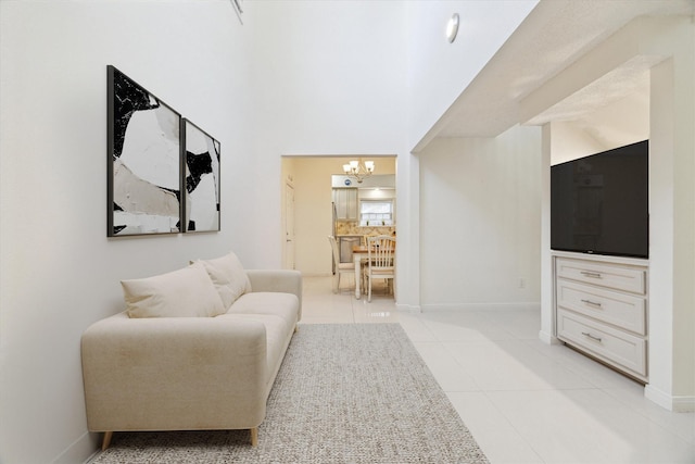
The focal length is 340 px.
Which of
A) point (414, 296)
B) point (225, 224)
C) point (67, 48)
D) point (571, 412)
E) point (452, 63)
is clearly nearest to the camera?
point (67, 48)

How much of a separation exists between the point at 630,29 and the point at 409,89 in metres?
2.68

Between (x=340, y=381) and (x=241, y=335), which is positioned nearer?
(x=241, y=335)

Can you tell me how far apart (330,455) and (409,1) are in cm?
501

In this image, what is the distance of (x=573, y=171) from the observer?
2.92 m

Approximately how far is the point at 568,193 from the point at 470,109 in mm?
1246

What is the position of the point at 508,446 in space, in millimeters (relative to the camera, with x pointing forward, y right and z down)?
(1721, 824, 1093)

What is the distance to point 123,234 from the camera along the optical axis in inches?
73.9

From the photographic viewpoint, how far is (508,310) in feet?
15.0

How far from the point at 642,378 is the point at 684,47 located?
2094 millimetres

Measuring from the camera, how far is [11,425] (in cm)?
124

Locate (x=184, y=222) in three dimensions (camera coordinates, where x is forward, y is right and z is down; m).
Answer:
(2.66, -1.29, -0.08)

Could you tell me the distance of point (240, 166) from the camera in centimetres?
404

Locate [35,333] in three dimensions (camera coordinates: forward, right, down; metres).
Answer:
(1.35, -1.25, 0.40)

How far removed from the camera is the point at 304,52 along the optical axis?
463 cm

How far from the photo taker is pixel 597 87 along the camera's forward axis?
8.12ft

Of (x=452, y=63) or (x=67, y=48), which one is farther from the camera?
(x=452, y=63)

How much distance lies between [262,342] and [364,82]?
4.02 meters

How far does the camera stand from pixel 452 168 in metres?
4.62

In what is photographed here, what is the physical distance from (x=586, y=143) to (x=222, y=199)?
11.9 ft

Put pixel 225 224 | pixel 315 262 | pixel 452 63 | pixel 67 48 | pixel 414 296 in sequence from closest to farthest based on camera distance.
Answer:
pixel 67 48 → pixel 452 63 → pixel 225 224 → pixel 414 296 → pixel 315 262

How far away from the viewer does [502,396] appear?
88.0 inches

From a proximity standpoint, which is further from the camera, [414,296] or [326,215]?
[326,215]
